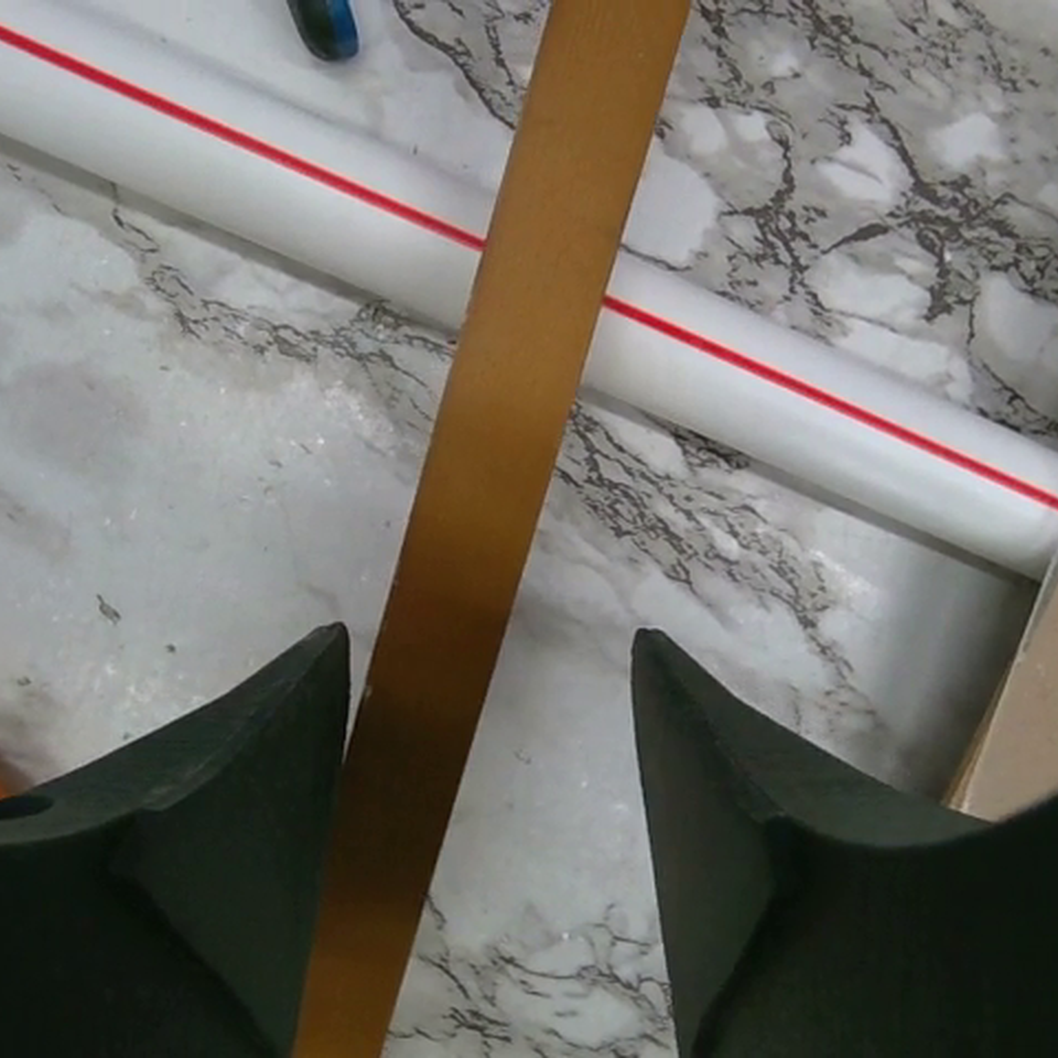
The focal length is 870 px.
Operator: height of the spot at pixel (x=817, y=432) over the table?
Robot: ~2.5 cm
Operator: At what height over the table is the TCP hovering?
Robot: ~3.2 cm
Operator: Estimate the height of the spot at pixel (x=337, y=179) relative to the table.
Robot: ~2.8 cm
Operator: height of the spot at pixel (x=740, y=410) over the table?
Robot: ~2.4 cm
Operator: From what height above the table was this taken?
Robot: ~17.9 cm
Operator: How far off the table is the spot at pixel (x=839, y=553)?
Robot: ~0.0 cm
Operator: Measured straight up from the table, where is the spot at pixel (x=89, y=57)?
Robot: ~2.8 cm
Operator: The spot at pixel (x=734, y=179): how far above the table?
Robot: ~0.0 cm
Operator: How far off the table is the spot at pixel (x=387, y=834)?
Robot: ~3.9 cm
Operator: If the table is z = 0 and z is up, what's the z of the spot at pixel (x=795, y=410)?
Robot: ~2.6 cm
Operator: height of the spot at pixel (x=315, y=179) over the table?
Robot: ~2.8 cm
